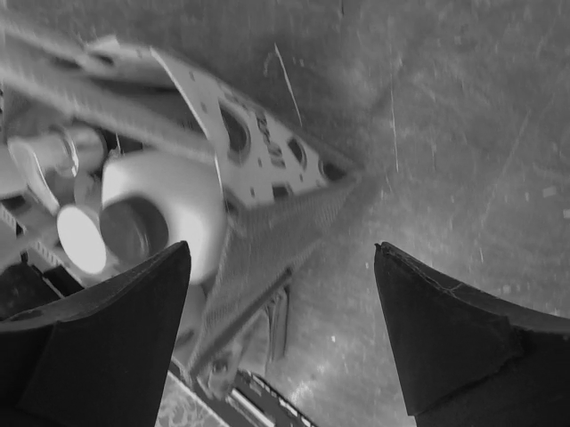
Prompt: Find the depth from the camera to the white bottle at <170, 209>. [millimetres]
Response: 176 mm

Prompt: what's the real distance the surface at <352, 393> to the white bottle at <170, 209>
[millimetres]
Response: 306 mm

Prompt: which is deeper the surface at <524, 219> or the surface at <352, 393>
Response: The surface at <352, 393>

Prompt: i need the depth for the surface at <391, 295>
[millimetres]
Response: 128 mm

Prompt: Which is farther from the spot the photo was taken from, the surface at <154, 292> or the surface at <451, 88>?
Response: The surface at <451, 88>

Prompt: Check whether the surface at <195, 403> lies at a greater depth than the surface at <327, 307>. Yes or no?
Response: Yes

